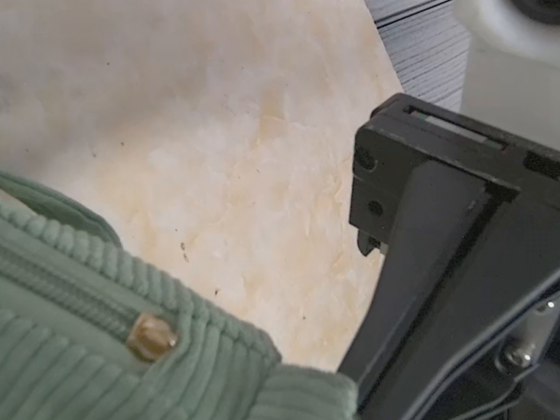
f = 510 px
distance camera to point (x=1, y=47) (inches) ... 10.3
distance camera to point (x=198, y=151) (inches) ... 13.7
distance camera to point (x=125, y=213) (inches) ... 11.7
